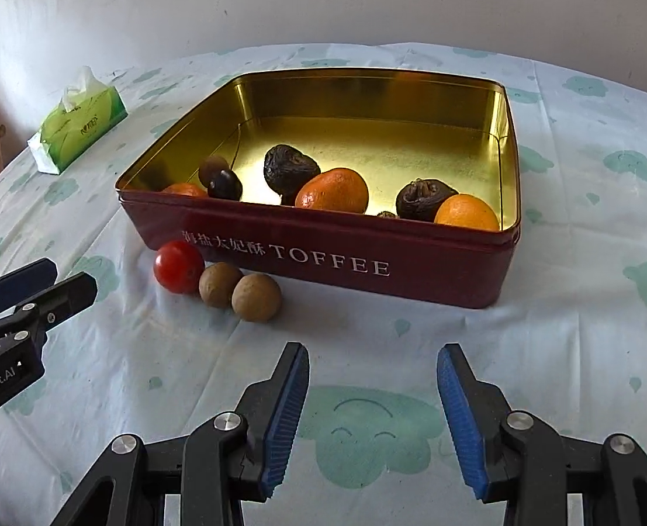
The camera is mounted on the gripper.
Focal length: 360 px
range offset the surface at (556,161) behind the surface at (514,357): 88 millimetres
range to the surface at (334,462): 130 millimetres
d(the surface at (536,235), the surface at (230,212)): 173 millimetres
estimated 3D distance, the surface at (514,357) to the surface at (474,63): 388 millimetres
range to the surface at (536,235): 187 millimetres
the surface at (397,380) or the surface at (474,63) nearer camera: the surface at (397,380)
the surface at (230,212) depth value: 171 millimetres
